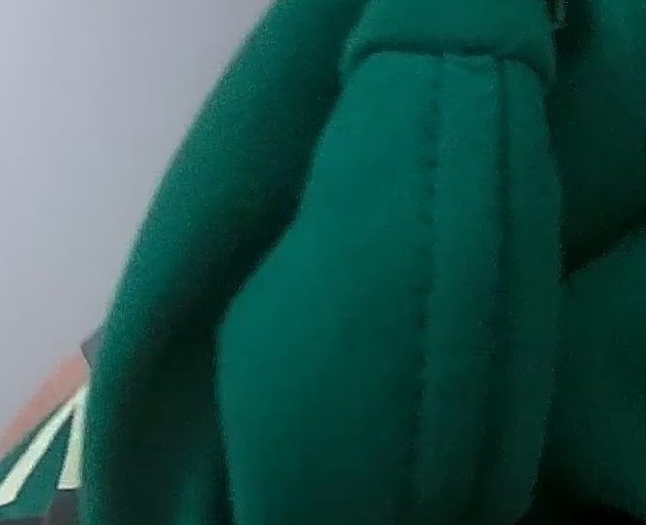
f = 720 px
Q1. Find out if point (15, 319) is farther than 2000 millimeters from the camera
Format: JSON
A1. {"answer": false}

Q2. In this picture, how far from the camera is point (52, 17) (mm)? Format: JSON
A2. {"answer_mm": 1448}

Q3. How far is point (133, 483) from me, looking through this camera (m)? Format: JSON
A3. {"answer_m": 0.064}

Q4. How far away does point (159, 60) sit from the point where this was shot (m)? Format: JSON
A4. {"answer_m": 1.538}

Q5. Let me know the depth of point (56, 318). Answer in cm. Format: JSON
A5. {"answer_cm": 159.5}

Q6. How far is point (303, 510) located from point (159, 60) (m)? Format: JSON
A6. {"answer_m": 1.593}

